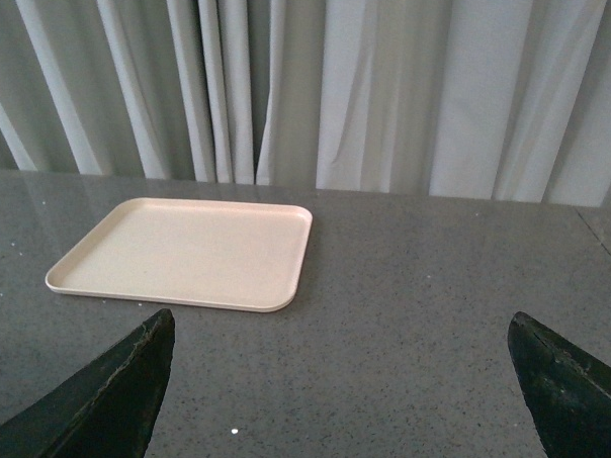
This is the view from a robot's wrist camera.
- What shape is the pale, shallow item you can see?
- Rectangle with rounded corners
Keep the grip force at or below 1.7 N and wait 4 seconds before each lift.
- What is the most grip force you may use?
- 1.7 N
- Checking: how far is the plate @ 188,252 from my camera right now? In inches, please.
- roughly 21.6 inches
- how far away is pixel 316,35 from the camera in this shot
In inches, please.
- roughly 22.9 inches
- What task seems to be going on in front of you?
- No task is clearly under way; the gripper is just held open over a nearly bare surface.
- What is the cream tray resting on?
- The dark grey speckled surface
